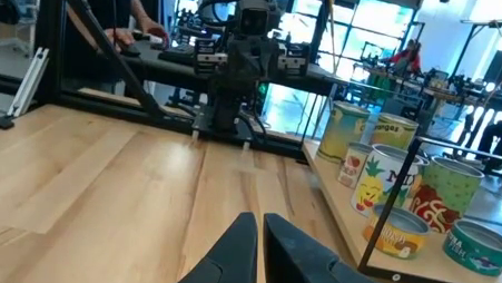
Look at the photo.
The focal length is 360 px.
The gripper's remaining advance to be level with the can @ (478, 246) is 24.0 centimeters.
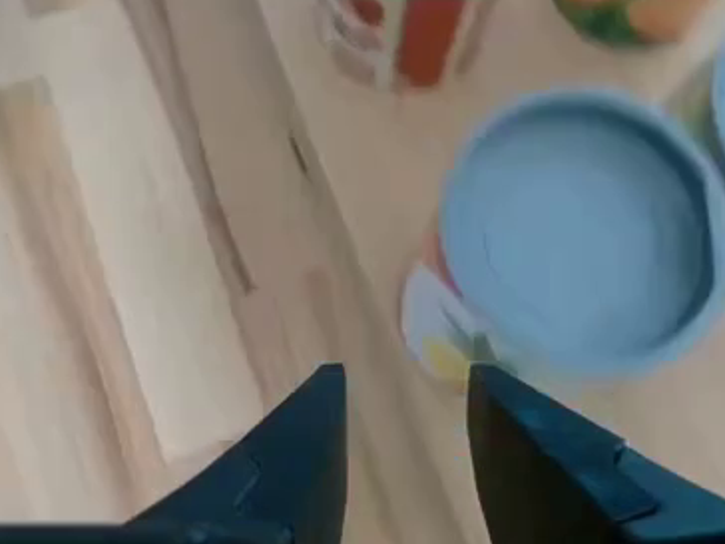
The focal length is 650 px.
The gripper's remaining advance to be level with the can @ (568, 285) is 3.9 centimeters.
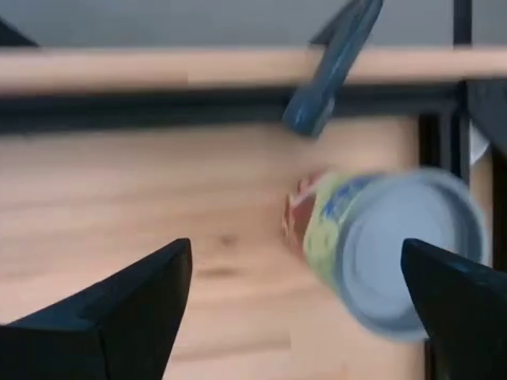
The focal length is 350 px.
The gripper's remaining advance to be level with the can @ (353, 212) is 3.5 centimeters.
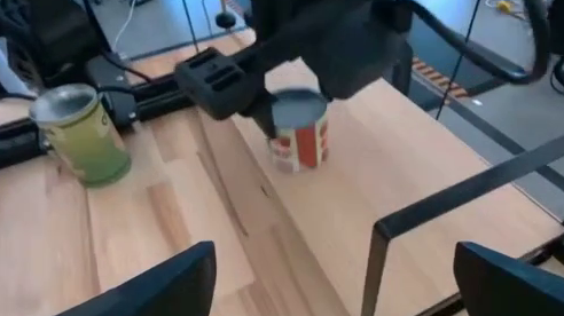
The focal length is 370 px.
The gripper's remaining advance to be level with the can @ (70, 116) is 28.1 centimeters.
